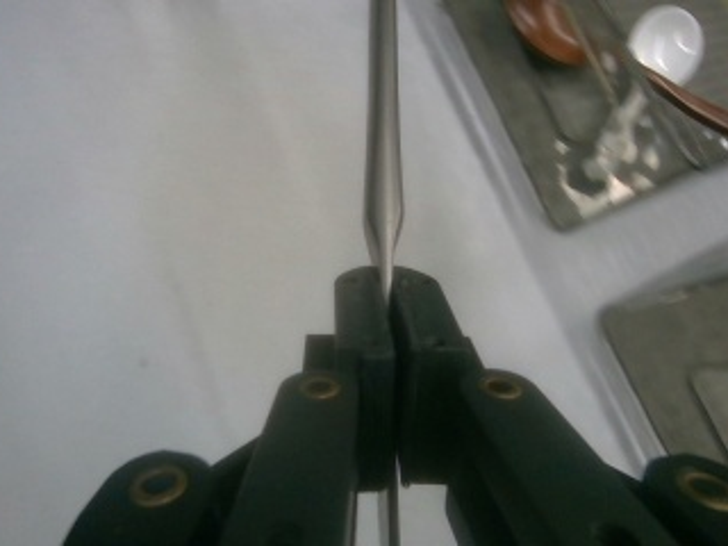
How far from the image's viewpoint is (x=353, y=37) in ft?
0.815

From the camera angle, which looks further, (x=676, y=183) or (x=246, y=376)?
(x=676, y=183)

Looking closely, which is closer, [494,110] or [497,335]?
[497,335]

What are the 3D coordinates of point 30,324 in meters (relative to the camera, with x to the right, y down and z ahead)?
(-0.117, 0.018, 0.167)

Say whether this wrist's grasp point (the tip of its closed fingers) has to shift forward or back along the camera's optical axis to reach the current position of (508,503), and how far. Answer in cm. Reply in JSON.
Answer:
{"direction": "back", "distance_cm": 5.7}

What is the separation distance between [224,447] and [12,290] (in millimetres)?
94

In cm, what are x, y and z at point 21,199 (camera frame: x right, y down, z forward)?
(-12.7, -2.8, 17.6)

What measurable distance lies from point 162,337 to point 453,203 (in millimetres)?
146

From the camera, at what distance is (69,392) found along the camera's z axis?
166mm

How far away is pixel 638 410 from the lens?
0.248 metres

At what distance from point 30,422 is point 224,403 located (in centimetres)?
6.4

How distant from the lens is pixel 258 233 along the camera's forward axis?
205mm

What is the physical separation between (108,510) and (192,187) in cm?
16.7

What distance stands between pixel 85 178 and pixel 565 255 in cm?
22.5

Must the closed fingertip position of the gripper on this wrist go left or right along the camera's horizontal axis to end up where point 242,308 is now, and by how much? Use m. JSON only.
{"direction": "left", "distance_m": 0.051}

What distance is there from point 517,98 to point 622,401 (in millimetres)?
164

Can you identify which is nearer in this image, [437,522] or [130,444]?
[130,444]

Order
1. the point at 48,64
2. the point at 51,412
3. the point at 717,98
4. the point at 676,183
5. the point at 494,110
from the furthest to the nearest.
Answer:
the point at 717,98
the point at 676,183
the point at 494,110
the point at 48,64
the point at 51,412

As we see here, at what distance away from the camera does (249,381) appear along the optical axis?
18.8 centimetres

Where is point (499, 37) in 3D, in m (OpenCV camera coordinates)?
(0.074, -0.130, 0.276)

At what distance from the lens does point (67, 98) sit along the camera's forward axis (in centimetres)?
19.1

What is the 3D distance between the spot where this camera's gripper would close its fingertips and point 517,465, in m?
0.060

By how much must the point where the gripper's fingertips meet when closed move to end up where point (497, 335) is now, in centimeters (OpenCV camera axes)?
(5.8, 2.2, 11.9)

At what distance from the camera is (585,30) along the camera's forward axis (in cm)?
29.5

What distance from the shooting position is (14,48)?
18.9 centimetres

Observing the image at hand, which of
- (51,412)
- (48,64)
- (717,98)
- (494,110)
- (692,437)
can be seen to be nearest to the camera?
(51,412)

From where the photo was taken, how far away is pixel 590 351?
248mm
